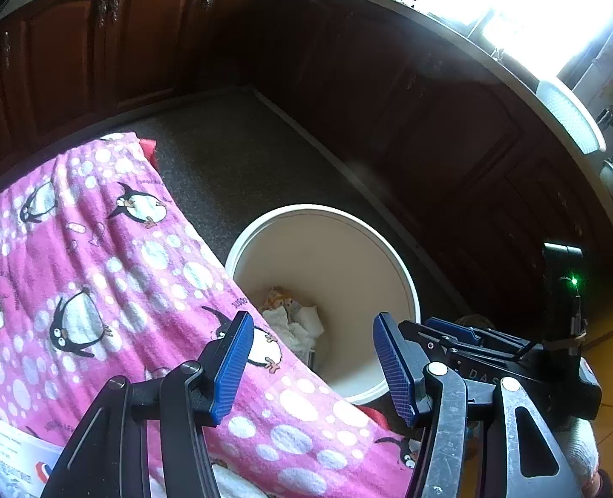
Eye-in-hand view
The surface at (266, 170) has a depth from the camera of 103.2 cm.
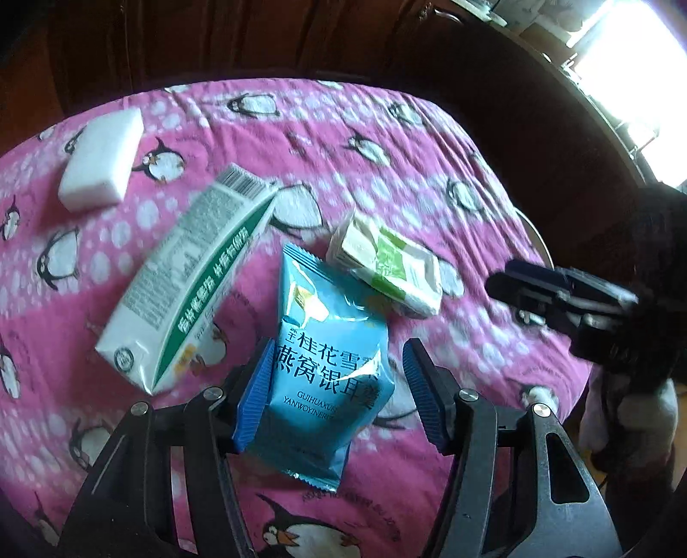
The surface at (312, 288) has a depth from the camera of 13.4 cm.
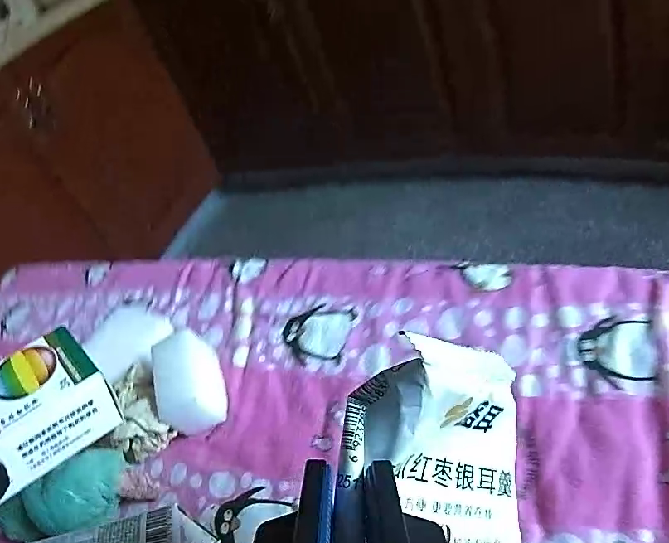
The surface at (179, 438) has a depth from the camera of 31.1 cm.
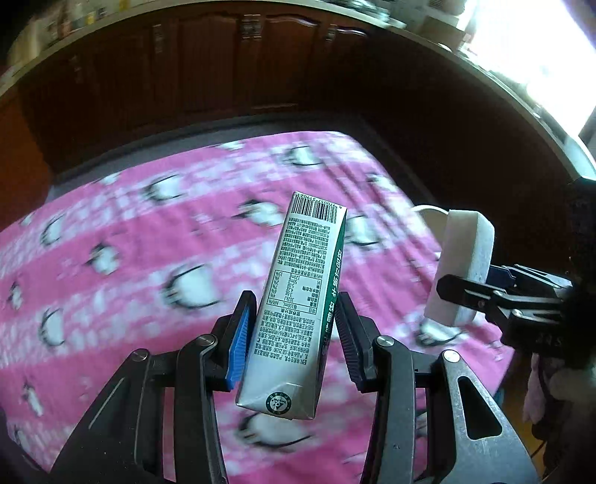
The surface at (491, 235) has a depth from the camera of 13.9 cm.
